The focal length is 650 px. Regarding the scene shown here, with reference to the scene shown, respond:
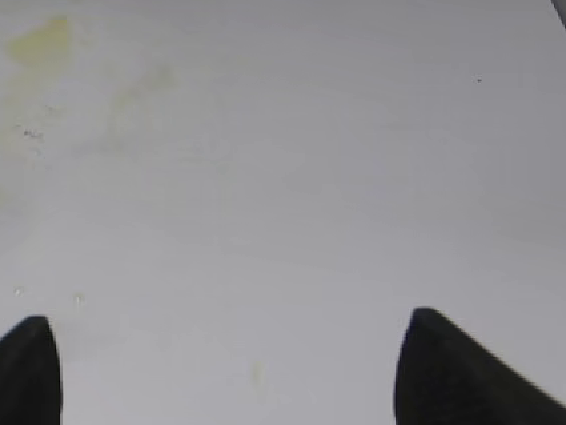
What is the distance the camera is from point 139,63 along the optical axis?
1.587ft

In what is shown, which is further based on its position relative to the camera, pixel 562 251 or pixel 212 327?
pixel 562 251

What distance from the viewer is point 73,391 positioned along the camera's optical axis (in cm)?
32.0

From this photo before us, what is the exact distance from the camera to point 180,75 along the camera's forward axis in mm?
478

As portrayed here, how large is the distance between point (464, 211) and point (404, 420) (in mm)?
313

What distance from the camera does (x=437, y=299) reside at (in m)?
0.374

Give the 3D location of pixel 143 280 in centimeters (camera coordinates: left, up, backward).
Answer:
(7.9, -3.8, -36.4)

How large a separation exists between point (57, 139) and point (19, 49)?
10.4 centimetres

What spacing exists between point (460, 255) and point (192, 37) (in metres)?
0.263

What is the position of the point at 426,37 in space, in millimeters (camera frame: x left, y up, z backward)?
(-112, 136, -526)

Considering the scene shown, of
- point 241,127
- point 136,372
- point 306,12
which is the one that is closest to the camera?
point 136,372

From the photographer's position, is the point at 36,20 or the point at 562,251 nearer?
the point at 562,251

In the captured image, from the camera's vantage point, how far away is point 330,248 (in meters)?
0.390

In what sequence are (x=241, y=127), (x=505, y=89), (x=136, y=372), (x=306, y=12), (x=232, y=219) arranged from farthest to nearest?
1. (x=306, y=12)
2. (x=505, y=89)
3. (x=241, y=127)
4. (x=232, y=219)
5. (x=136, y=372)

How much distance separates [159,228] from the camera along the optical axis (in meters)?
0.388

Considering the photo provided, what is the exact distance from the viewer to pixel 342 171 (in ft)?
1.411

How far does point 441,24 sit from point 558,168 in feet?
0.531

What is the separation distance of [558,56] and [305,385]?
34.2cm

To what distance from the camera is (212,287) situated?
36.6cm

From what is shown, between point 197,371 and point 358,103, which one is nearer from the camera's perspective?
point 197,371

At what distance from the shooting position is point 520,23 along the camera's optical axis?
1.789 ft

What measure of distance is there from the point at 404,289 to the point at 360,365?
5.6 cm

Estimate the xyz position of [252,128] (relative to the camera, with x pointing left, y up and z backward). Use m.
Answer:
(0.021, 0.057, -0.448)
